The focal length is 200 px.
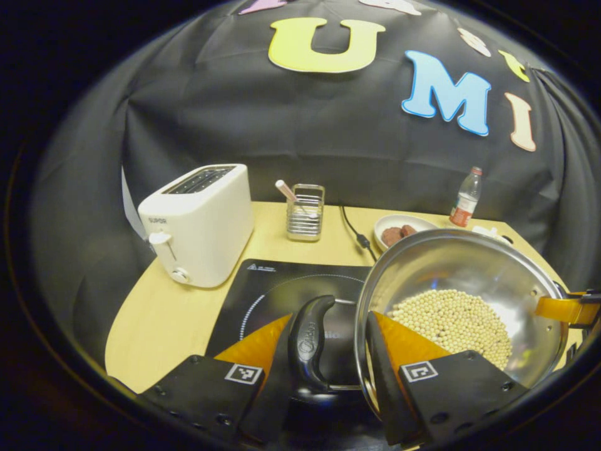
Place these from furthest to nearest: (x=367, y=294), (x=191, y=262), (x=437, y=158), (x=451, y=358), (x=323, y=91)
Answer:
(x=437, y=158) > (x=323, y=91) > (x=191, y=262) > (x=367, y=294) > (x=451, y=358)

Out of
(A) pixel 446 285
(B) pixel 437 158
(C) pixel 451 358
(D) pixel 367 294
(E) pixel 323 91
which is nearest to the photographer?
(C) pixel 451 358

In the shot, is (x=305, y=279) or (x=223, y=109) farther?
(x=223, y=109)

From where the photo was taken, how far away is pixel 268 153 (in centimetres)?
55.3

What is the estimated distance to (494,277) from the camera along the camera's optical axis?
6.56 inches

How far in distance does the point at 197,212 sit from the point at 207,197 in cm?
3.3

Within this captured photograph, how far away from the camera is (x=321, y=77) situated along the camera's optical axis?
1.333 ft

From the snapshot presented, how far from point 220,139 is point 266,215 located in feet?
0.985

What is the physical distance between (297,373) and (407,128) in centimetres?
67.2

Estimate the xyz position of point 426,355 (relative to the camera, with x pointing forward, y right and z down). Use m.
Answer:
(0.063, 0.059, 0.074)

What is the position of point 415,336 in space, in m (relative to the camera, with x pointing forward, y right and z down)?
(0.085, 0.064, 0.074)

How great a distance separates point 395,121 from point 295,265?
53.6 centimetres

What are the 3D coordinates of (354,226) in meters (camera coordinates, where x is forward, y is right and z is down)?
(0.520, 0.143, 0.003)

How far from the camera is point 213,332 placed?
0.670 ft

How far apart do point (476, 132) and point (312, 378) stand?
33.48 inches

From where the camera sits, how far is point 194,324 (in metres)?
0.255

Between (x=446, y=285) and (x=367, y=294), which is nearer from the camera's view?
(x=367, y=294)

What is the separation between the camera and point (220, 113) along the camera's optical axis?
464 mm

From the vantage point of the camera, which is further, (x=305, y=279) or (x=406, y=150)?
(x=406, y=150)

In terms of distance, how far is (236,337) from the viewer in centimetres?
20.0

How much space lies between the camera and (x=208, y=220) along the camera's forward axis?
0.921 feet

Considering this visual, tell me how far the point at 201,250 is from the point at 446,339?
13.69 inches

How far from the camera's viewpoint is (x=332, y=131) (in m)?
0.510
